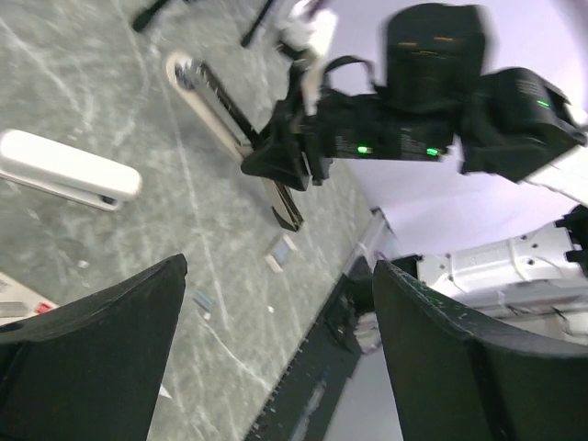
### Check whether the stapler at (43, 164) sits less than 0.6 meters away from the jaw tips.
Yes.

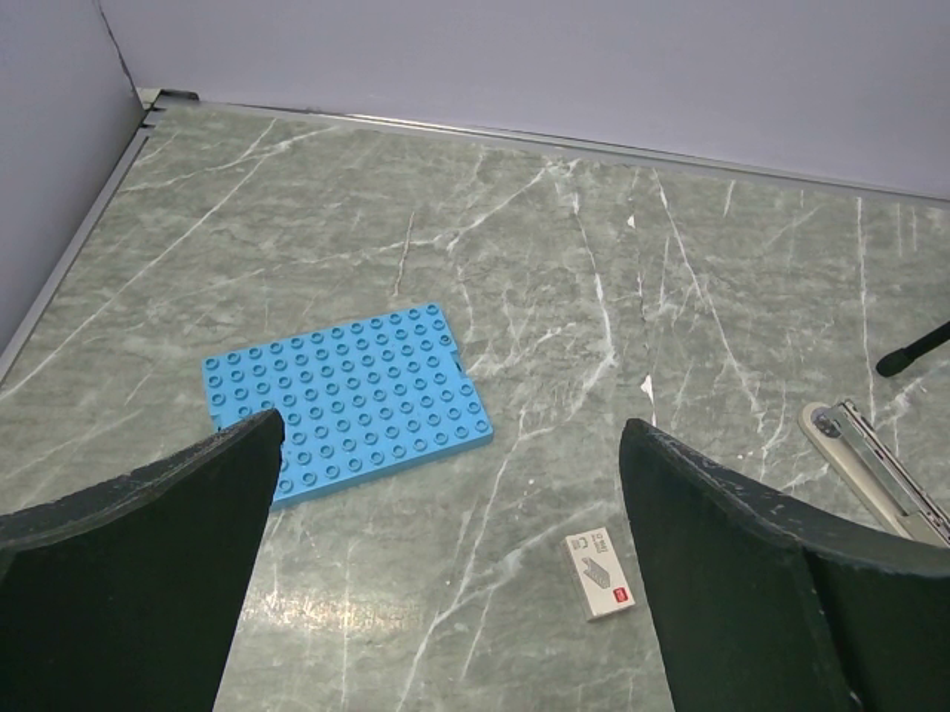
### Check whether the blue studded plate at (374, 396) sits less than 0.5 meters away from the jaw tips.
Yes.

